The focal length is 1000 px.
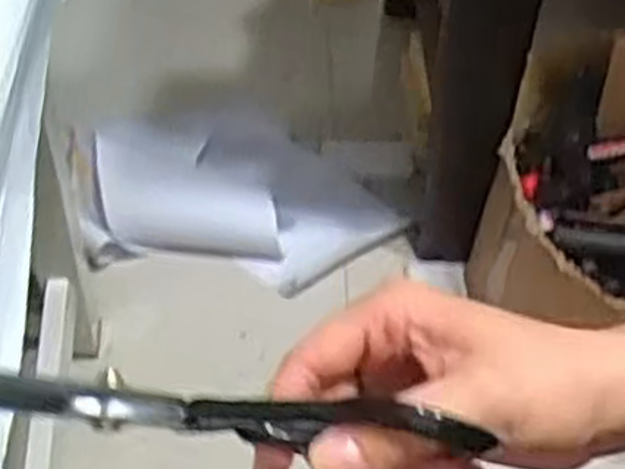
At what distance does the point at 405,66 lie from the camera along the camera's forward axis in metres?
1.561

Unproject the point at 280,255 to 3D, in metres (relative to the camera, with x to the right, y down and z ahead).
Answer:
(-0.042, 0.028, 1.334)

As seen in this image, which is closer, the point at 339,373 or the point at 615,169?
the point at 339,373

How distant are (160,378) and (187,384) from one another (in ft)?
0.110

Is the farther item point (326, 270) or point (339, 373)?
point (326, 270)

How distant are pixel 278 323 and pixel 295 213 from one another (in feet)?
0.525

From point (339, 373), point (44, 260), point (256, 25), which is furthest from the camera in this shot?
point (256, 25)

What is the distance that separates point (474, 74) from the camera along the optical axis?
48.35 inches

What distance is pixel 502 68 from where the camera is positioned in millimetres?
1222

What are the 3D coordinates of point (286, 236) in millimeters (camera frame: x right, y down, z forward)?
(-35, 3, 1342)

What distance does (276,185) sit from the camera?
4.651ft

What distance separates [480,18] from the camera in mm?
1158

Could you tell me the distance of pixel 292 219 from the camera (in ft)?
4.436

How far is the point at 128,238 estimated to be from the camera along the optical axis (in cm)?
131.8

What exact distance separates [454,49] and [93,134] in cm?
50.4

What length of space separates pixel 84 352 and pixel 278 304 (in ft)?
0.840

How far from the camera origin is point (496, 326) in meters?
0.358

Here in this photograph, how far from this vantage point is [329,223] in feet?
4.421

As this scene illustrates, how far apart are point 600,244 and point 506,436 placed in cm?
72.9

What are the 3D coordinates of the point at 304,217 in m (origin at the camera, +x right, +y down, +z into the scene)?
(-0.011, -0.023, 1.356)

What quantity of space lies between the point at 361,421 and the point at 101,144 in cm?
108.0

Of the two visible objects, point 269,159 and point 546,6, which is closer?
point 546,6

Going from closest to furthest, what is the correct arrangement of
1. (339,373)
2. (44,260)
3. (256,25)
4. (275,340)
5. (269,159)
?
1. (339,373)
2. (44,260)
3. (275,340)
4. (269,159)
5. (256,25)
